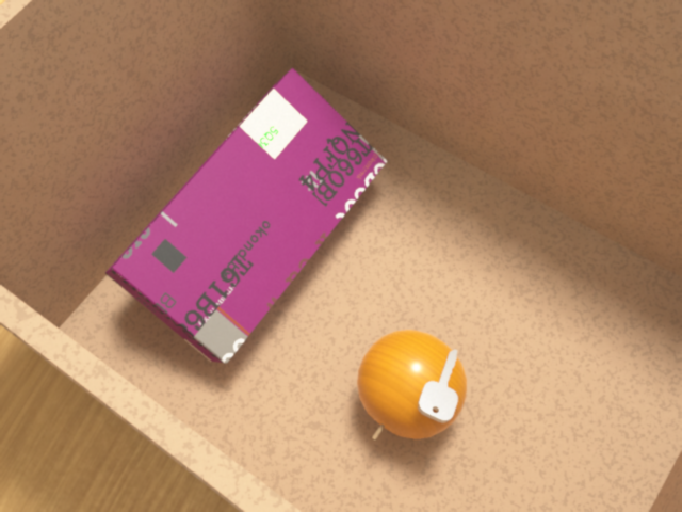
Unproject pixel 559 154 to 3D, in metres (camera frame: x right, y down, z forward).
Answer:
(0.140, -0.065, 0.496)

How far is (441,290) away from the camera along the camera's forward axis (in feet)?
1.73

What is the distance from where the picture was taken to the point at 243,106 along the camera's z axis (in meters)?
0.59

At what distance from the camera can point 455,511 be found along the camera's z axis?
1.521 ft

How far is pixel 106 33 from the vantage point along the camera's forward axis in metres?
0.43

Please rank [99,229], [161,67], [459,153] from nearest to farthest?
[161,67]
[99,229]
[459,153]

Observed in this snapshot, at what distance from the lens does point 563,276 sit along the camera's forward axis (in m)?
0.53

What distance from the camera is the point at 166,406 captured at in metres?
0.50

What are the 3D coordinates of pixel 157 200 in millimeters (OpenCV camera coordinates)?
(-131, -40, 554)

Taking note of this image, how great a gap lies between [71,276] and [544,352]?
31.5 cm

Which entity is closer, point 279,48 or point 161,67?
point 161,67

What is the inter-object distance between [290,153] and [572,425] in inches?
9.79

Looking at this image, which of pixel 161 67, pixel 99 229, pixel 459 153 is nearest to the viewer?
pixel 161 67

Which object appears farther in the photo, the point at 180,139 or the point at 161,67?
the point at 180,139

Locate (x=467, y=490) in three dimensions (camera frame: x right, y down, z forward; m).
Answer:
(0.076, 0.141, 0.469)

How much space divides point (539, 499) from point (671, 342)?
0.14 meters

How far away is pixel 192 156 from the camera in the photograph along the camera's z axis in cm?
56.3

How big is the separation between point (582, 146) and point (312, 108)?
17.5 centimetres

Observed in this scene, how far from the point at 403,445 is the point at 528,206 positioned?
0.631ft

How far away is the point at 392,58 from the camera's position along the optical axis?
0.53m

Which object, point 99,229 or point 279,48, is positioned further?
point 279,48

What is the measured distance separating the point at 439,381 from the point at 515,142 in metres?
0.18

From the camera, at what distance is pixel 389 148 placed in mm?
581
